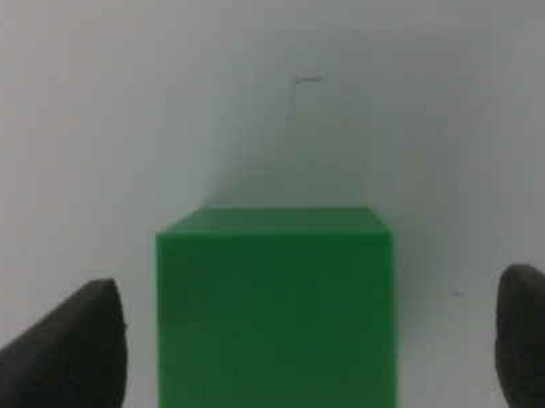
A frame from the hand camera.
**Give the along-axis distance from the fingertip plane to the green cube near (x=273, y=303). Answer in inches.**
Around 0.7 inches

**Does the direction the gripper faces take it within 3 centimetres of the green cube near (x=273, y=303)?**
Yes

